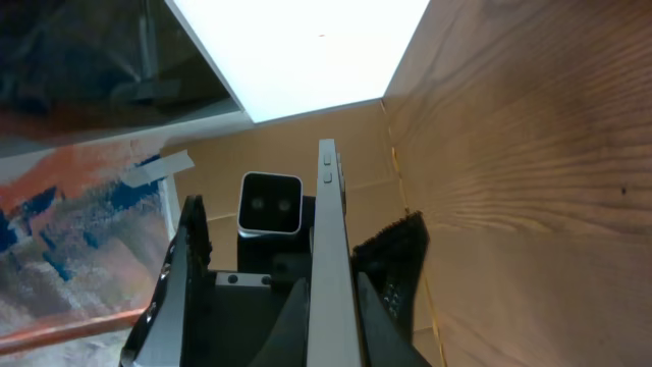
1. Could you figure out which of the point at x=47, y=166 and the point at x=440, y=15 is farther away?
the point at x=47, y=166
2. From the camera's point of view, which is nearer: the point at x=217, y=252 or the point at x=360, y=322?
the point at x=360, y=322
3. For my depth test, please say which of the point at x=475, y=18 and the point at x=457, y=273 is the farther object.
the point at x=457, y=273
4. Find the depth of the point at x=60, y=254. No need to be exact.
84cm
